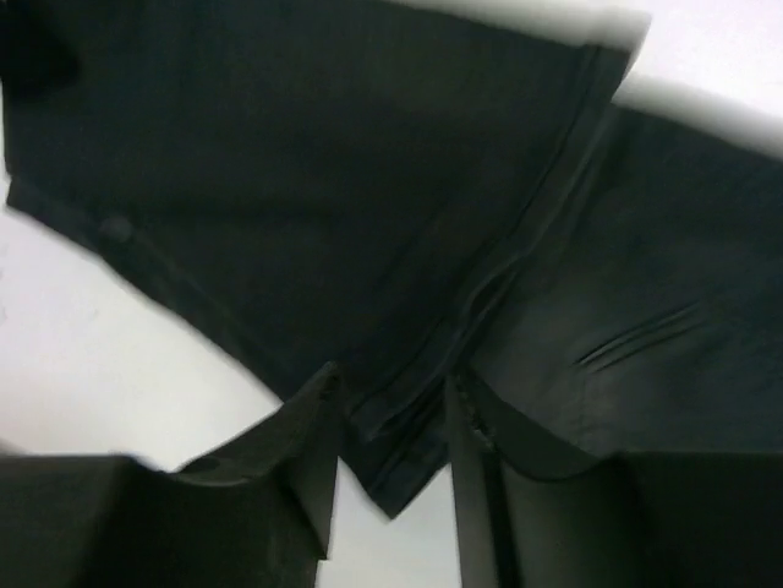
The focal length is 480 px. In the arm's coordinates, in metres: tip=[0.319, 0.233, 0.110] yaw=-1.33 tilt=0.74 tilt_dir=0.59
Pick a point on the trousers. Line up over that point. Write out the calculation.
Trousers: pixel (368, 184)
Spot straight below the gripper: (454, 310)
Error right in the image ≈ -0.047 m
Error up in the image ≈ 0.065 m
Image right, in the arm's axes = (cos(yaw), sin(yaw)) = (cos(-1.33), sin(-1.33)) = (0.238, -0.971)
Image up, in the arm's axes = (-sin(yaw), cos(yaw)) = (0.971, 0.238)
Move = error right × image right + error up × image up = -0.047 × (0.238, -0.971) + 0.065 × (0.971, 0.238) = (0.052, 0.061) m
Goal = tip + move = (0.319, 0.233) + (0.052, 0.061) = (0.371, 0.294) m
Distance to move = √(0.052² + 0.061²) = 0.080 m
Lined up to begin with (within 0.02 m)? 0.080 ≥ 0.02, so no
